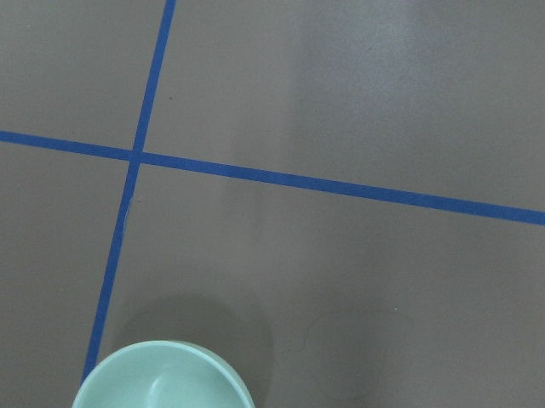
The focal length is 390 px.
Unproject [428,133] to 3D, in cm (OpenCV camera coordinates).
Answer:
(12.4, -5.5, 31.2)

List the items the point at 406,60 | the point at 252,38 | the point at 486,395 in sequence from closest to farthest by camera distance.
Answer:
the point at 486,395 → the point at 406,60 → the point at 252,38

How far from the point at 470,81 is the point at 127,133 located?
292 millimetres

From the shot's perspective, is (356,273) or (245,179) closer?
(356,273)

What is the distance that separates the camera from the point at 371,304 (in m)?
0.303

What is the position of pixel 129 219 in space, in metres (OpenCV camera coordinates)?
(-0.124, 0.015, 0.342)

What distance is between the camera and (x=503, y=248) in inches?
11.55

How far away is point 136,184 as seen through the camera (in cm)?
34.5

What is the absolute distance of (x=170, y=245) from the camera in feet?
1.094

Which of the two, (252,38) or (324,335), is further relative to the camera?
(252,38)

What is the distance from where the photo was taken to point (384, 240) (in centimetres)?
30.7

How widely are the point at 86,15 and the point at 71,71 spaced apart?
0.057m

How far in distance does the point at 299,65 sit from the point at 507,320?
0.842 ft

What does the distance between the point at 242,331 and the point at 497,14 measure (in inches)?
12.87

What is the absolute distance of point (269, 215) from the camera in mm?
323

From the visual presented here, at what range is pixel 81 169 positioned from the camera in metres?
0.355

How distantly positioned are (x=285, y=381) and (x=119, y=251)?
0.176 meters

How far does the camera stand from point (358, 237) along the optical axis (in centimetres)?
31.0

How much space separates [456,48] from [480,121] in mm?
63

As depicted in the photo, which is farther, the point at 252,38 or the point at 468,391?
the point at 252,38

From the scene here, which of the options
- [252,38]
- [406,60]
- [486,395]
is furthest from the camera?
[252,38]

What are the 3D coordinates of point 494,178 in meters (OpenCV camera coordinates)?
(0.170, -0.018, 0.300)

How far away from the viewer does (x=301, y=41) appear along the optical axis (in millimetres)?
337
